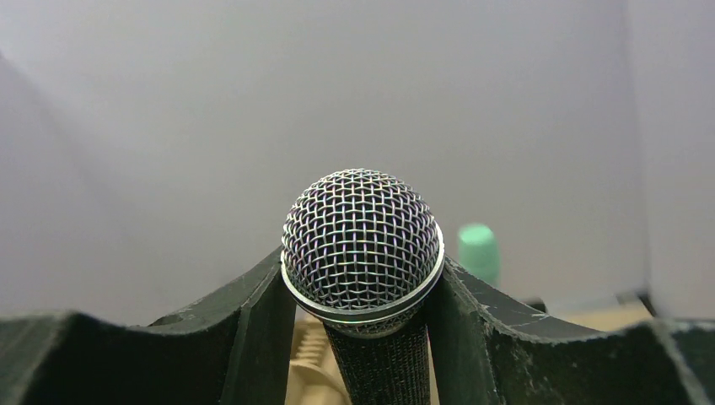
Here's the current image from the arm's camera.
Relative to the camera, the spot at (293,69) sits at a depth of 0.670 m.
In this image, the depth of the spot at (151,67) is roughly 0.710 m.
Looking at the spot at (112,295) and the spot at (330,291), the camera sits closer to the spot at (330,291).
